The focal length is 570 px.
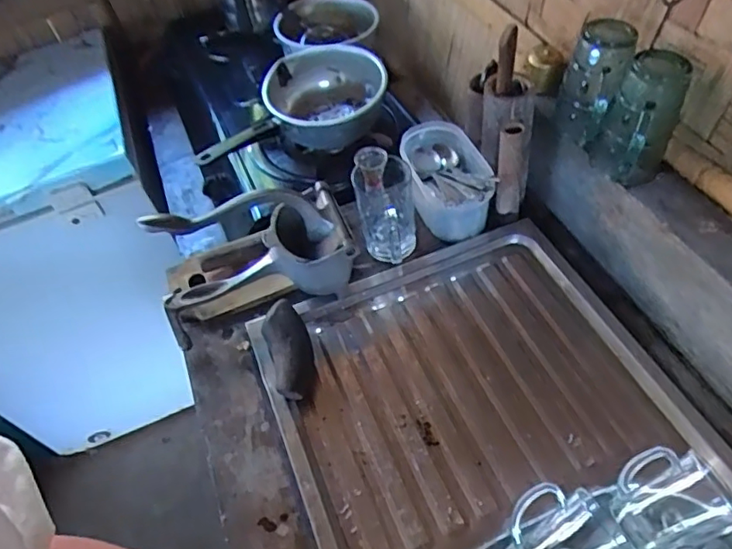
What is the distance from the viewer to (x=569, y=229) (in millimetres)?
753

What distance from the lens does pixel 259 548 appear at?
551mm

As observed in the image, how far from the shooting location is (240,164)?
976 mm

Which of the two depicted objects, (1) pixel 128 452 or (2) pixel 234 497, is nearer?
(2) pixel 234 497

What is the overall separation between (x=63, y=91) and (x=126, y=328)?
537 millimetres

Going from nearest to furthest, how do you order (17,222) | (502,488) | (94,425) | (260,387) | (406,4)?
(502,488) → (260,387) → (17,222) → (406,4) → (94,425)

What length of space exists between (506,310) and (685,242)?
8.35 inches

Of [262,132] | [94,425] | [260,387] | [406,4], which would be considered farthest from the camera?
[94,425]

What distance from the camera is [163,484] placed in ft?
5.079

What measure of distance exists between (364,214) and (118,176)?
1.790 ft

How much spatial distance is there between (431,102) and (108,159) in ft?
1.975

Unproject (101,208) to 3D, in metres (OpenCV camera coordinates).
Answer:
(-0.500, -0.125, 1.073)

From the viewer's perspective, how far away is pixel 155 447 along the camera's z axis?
157.6 centimetres

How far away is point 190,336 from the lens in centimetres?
70.7

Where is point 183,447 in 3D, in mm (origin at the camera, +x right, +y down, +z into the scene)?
(-506, 478, 1572)

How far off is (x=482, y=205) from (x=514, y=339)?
0.587 ft

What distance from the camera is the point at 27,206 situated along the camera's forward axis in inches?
40.38

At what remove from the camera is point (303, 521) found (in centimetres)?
55.5

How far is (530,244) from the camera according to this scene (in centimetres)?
73.5

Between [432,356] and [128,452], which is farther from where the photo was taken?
[128,452]

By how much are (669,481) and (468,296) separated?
0.301 m

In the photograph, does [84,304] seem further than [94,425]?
No

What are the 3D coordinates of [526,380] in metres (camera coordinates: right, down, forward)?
(0.180, 0.119, 0.639)
